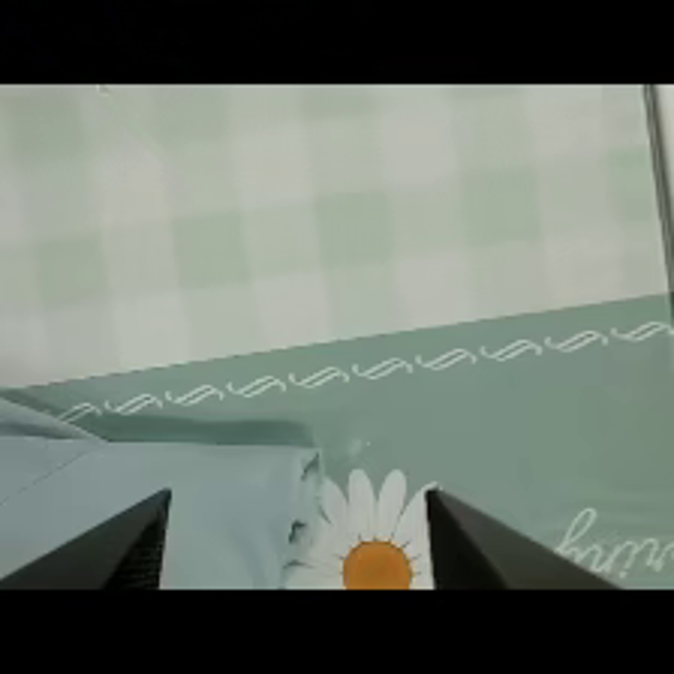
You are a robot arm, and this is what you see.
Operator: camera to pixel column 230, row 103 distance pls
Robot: 15 in
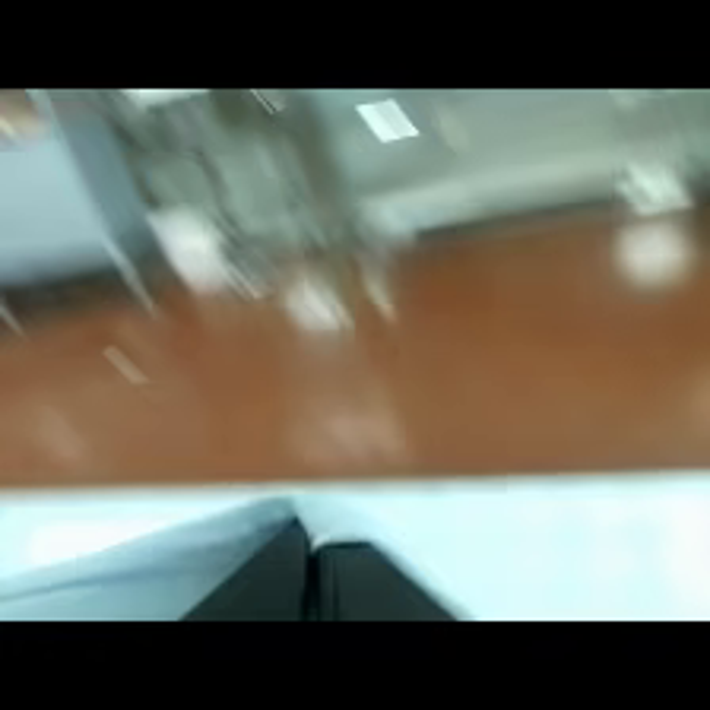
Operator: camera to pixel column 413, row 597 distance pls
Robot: 6 in
